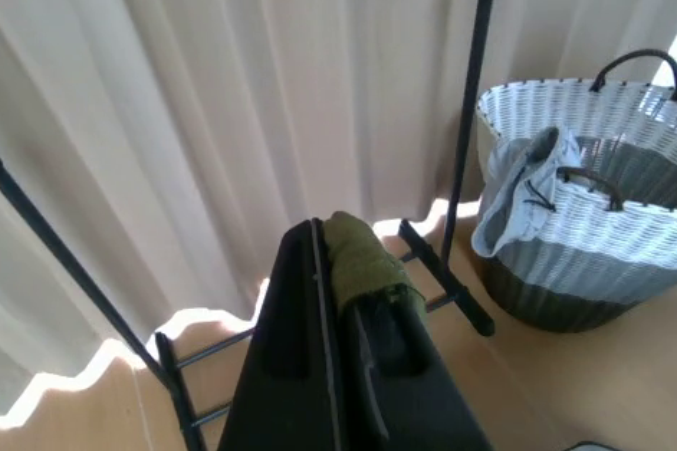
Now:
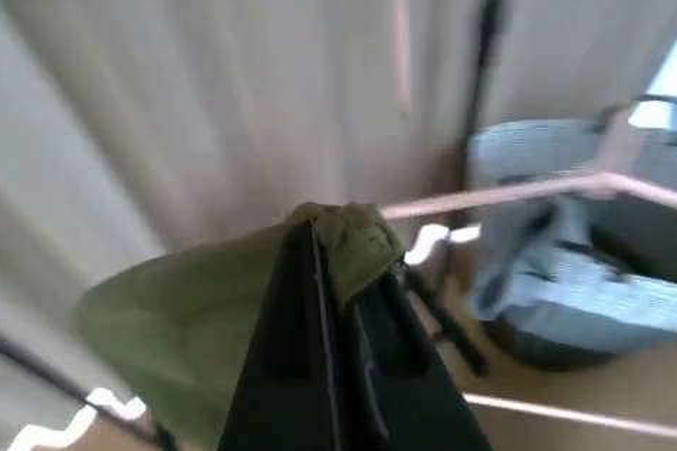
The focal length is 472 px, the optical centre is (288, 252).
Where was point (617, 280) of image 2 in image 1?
[615, 209]
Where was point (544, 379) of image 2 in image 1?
[547, 339]
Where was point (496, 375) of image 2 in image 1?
[499, 334]
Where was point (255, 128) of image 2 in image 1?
[277, 65]
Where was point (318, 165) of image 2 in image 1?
[333, 112]
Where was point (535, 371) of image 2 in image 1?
[539, 331]
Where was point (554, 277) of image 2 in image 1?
[553, 207]
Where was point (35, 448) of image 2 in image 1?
[46, 400]
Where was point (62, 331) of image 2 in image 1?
[86, 261]
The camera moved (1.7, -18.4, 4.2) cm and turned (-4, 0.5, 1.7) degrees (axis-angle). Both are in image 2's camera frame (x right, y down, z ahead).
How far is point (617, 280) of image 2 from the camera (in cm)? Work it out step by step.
Same point in image 1: (615, 209)
Lens distortion: small
Without the rotation = (615, 209) rotated by (4, -0.5, -1.7) degrees = (610, 166)
Shift in y = 166 - 280 = -114 px
Pixels from centre = 166 - 252 = -86 px
Depth = (focal length * move down - pixels from centre * move ahead) / shift = (472 * (-18.4) - (-86) * 4.2) / (-114) = (-8684.8 - (-361.2)) / (-114) = -8323.6 / (-114) = 73.0 cm
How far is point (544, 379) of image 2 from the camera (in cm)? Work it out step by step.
Same point in image 1: (547, 339)
Lens distortion: small
Without the rotation = (547, 339) rotated by (4, -0.5, -1.7) degrees = (541, 297)
Shift in y = 297 - 379 = -82 px
Pixels from centre = 297 - 252 = 45 px
Depth = (focal length * move down - pixels from centre * move ahead) / shift = (472 * (-18.4) - 45 * 4.2) / (-82) = (-8684.8 - 189) / (-82) = -8873.8 / (-82) = 108.2 cm
